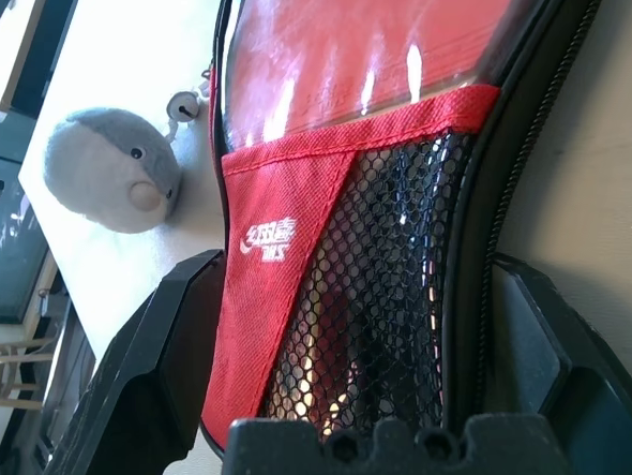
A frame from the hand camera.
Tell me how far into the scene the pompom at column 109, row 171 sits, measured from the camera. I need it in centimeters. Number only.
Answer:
23.3
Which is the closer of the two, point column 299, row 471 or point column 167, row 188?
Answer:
point column 299, row 471
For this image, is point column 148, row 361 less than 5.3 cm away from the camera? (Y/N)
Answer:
N
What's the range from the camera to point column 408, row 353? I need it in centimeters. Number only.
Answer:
11.0
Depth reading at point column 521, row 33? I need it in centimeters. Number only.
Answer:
11.2
